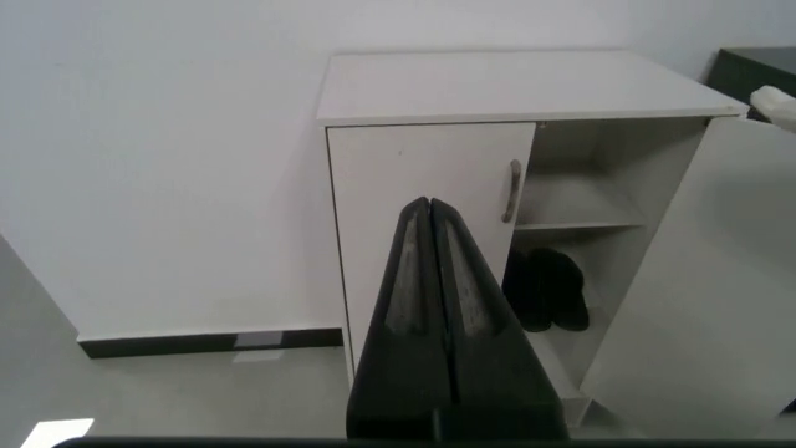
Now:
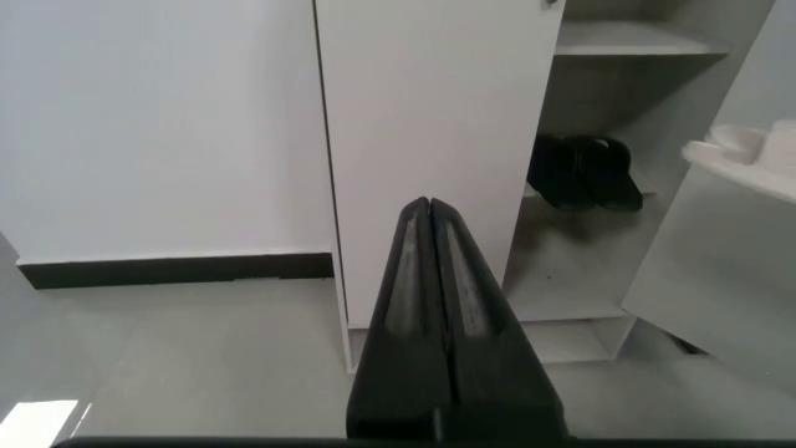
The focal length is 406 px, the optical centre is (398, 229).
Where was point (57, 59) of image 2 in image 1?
[124, 198]
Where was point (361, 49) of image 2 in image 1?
[368, 242]
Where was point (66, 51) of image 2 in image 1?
[131, 192]
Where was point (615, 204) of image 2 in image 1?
[566, 323]
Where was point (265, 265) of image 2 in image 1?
[284, 337]
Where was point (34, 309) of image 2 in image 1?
[91, 377]
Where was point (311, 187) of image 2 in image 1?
[324, 280]
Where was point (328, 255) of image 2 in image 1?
[339, 330]
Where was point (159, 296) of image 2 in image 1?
[195, 365]
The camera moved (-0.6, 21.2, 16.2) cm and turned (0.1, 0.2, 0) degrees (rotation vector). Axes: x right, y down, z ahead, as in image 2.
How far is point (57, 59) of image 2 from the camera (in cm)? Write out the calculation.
In image 1: (124, 198)
Lens distortion: small
With the camera's turn undone = (124, 198) rotated by (-0.1, -0.2, 0) degrees = (122, 199)
Shift in y = 199 − 59 = 140 px
Pixels from centre = 199 − 229 = -30 px
Depth = (focal length × move down − pixels from centre × move ahead) / shift = (406 × 21.2 − (-30) × 16.2) / 140 = (8607.2 − (-486)) / 140 = 9093.2 / 140 = 65.0 cm
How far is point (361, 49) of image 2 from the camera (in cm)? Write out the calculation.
In image 1: (368, 242)
Lens distortion: small
With the camera's turn undone = (368, 242) rotated by (-0.1, -0.2, 0) degrees = (367, 243)
Shift in y = 243 − 49 = 194 px
Pixels from centre = 243 − 229 = 14 px
Depth = (focal length × move down − pixels from centre × move ahead) / shift = (406 × 21.2 − 14 × 16.2) / 194 = (8607.2 − 226.8) / 194 = 8380.4 / 194 = 43.2 cm
